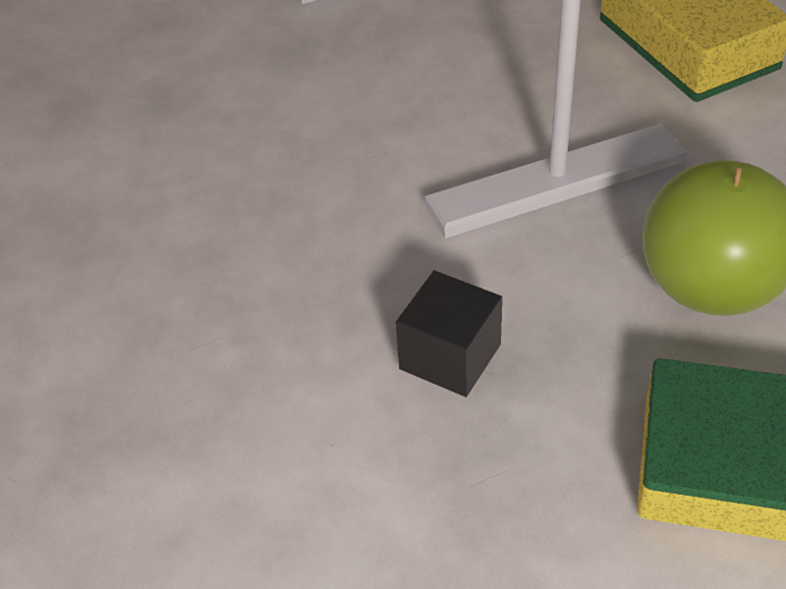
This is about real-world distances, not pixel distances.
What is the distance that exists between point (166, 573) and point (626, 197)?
343mm

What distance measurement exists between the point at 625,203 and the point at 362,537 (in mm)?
267

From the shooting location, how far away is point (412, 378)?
0.590m

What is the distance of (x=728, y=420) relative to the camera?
1.717ft

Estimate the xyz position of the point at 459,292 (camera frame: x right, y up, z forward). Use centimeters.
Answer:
(3.4, 0.1, 57.5)

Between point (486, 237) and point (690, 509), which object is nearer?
point (690, 509)

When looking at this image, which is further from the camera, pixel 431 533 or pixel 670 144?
pixel 670 144

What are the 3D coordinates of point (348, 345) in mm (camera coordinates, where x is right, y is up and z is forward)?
(-24, -27, 607)

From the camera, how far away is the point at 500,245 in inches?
25.63

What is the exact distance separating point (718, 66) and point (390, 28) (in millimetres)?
230

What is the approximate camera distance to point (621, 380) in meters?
0.582

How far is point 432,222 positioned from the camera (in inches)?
26.25

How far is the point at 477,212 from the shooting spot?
2.143ft

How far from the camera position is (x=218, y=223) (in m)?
0.675

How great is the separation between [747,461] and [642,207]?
0.667 ft

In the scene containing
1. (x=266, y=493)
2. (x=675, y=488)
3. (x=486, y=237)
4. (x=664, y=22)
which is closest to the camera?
(x=675, y=488)

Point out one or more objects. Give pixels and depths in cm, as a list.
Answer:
- cube [449,333]: 55.7 cm

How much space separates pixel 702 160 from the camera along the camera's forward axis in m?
0.691
